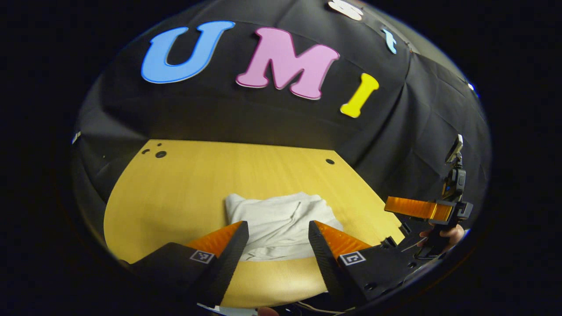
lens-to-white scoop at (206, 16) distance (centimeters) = Not in the image
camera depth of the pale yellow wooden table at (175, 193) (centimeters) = 36.4
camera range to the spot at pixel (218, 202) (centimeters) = 40.1
